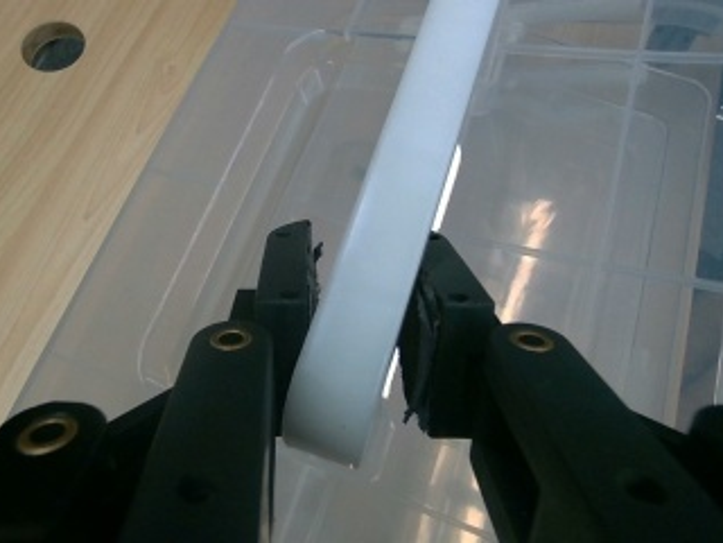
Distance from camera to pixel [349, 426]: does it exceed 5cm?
Yes.
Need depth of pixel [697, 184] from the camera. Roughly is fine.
Roughly 39cm.
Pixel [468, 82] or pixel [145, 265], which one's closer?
Pixel [468, 82].
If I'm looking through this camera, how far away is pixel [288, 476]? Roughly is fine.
Roughly 29cm.
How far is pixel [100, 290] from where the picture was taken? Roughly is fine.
Roughly 31cm.
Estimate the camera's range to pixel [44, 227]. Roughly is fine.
Roughly 32cm.
